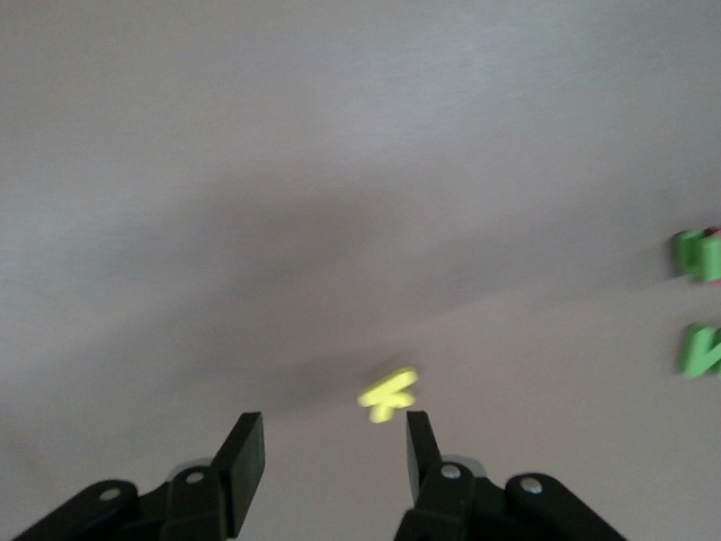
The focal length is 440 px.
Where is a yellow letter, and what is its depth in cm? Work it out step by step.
Position in the image: (389, 395)
Edge pixels: (369, 409), (417, 380)
Span in the image = sqrt((417 - 369)^2 + (409 - 380)^2) = 56 px
Physical span ≈ 3.5 cm
Distance = focal length * physical span / span in the image = 440 * 3.5 / 56 = 27.5 cm
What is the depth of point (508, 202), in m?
0.24
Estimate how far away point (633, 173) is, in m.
0.23
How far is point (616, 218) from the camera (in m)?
0.24
